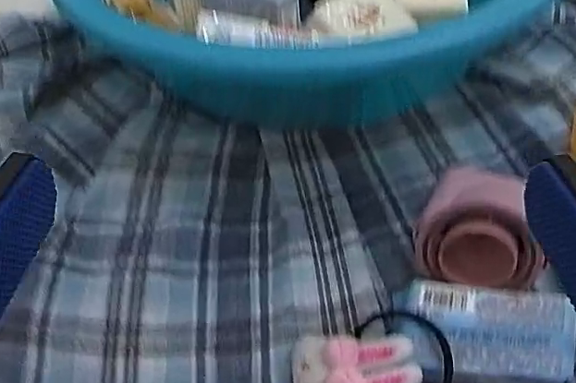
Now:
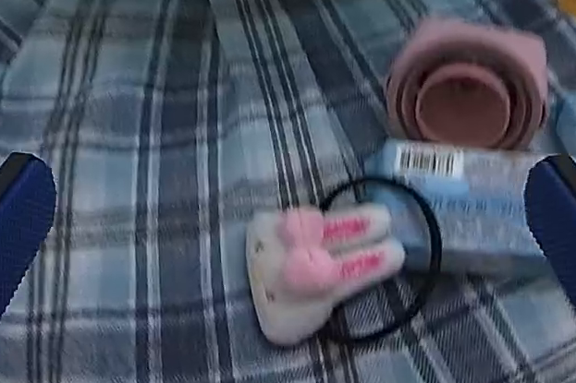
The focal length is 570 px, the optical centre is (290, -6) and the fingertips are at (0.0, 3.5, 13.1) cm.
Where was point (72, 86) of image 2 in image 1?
[139, 214]
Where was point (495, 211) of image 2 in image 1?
[498, 341]
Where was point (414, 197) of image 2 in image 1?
[433, 330]
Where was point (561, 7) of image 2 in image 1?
[572, 153]
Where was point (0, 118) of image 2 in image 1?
[75, 239]
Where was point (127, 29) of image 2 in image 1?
[188, 165]
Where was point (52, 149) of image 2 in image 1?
[123, 271]
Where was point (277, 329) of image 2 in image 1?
out of view
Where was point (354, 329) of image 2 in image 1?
out of view
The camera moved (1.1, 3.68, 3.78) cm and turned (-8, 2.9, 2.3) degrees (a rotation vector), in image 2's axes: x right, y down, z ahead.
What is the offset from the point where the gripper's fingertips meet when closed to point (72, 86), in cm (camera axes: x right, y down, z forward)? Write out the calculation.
In image 1: (139, 214)
Lens distortion: significant, but it mostly cancels in the depth
Without the rotation = (139, 214) rotated by (8, -2.9, -2.3) degrees = (122, 135)
Parallax in x = 122 - 72 = 50 px
Pixels from centre = 122 - 290 = -168 px
Depth = (focal length × move right - pixels from centre × move ahead) / parallax = (570 × 1.1 - (-168) × 3.78) / 50 = (627 - (-635.04)) / 50 = 1262.04 / 50 = 25.2 cm
Right of the camera ≈ -10.3 cm
Down from the camera ≈ 4.3 cm
From the fingertips = (right, down, depth) - fingertips = (-10.3, 4.3, 25.2) - (0.0, 3.5, 13.1) = (-10.3, 0.8, 12.1) cm
Would the fingertips close on that exact spot? no
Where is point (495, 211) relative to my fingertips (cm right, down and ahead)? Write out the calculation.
In image 1: (498, 341)
Lens distortion: too large to triangulate
Depth by eye ≈ 17.1 cm
Right of the camera ≈ 6.8 cm
Down from the camera ≈ 7.2 cm
From the fingertips = (right, down, depth) - fingertips = (6.8, 7.2, 17.1) - (0.0, 3.5, 13.1) = (6.8, 3.7, 4.0) cm
Would the fingertips close on that exact spot? no
